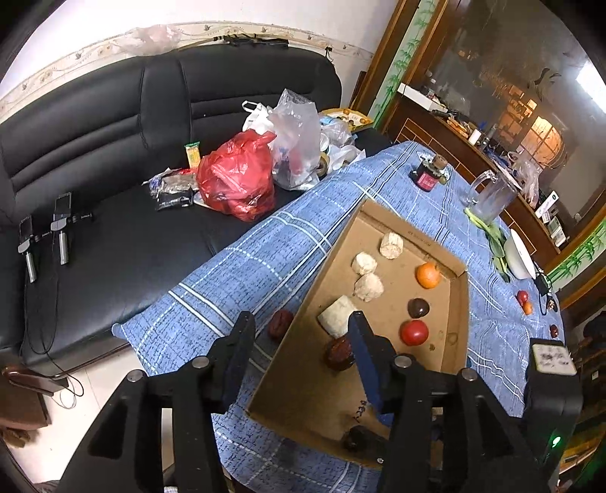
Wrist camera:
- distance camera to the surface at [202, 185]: 59.1 cm.
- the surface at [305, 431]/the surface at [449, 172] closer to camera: The surface at [305, 431].
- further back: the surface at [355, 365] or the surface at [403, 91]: The surface at [403, 91].
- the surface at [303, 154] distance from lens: 72.2 cm.
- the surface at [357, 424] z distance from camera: 17.2 cm.
